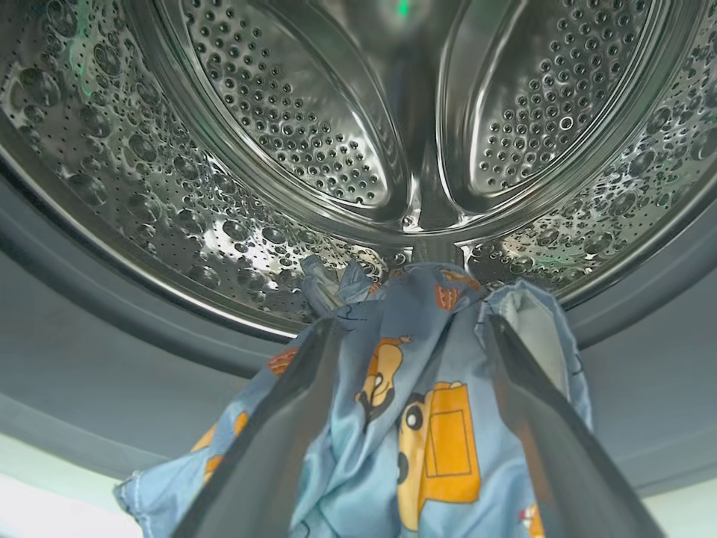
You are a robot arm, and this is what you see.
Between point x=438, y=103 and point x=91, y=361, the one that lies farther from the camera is point x=438, y=103.
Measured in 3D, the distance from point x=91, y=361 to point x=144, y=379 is 0.8in.
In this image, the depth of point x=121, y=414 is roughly 5.8in.
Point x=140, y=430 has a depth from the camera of 5.8in.
